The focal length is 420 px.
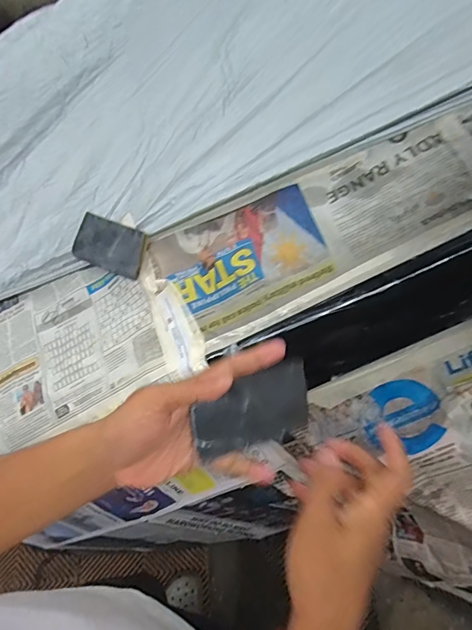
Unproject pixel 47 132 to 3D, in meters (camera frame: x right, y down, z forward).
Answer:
(-0.366, -0.356, 0.819)

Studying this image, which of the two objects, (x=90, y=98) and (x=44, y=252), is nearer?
(x=44, y=252)

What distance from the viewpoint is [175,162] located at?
2.086 ft

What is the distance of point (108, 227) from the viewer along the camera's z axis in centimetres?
61.6

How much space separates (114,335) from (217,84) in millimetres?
430

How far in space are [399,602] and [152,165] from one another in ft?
4.596

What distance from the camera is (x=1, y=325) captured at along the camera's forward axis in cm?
68.3

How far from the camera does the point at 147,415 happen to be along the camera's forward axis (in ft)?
1.097

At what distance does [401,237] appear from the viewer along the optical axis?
17.52 inches

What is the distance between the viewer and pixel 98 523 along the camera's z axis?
0.707 metres

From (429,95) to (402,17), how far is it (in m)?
0.140

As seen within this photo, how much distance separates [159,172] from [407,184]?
14.38 inches

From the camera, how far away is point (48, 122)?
2.767ft

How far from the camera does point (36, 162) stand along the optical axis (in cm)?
78.7

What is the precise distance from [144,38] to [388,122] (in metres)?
0.610

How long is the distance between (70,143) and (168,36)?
0.273 m

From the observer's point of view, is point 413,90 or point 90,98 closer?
point 413,90

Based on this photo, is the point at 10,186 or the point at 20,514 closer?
the point at 20,514

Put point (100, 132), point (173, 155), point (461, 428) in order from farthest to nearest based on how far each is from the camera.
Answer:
1. point (100, 132)
2. point (173, 155)
3. point (461, 428)

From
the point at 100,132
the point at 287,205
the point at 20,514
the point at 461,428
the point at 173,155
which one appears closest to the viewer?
the point at 20,514

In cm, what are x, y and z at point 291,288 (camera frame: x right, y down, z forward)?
(6.5, -3.1, 49.2)

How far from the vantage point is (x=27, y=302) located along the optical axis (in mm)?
673

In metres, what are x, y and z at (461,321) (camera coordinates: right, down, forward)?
(0.230, 0.007, 0.431)
